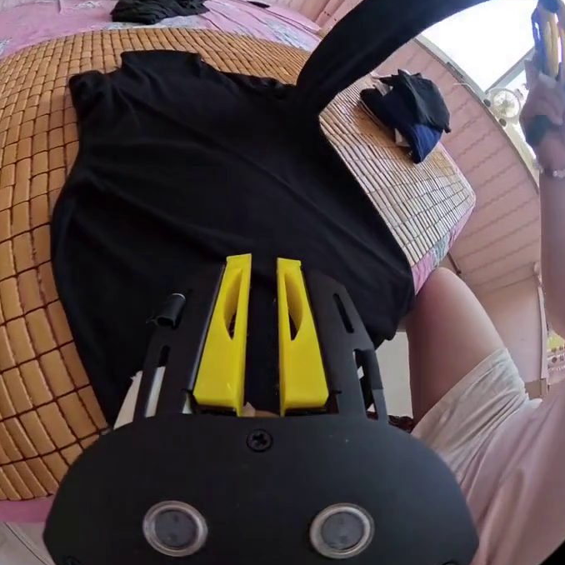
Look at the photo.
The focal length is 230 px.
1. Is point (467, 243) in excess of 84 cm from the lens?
Yes
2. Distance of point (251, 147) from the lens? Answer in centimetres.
Around 33.1 cm
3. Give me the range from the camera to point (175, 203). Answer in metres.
Around 0.246 m
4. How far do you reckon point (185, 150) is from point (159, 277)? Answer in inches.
Around 7.3 in
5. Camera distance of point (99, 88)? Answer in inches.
Around 7.5 in
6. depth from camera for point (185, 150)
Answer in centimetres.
Around 27.4 cm
